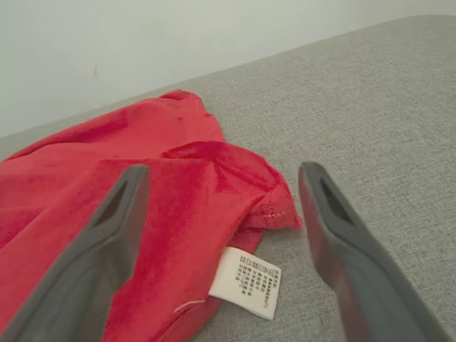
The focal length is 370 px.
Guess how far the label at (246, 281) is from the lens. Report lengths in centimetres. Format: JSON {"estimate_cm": 18.1}
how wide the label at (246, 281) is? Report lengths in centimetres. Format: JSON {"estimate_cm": 3.2}
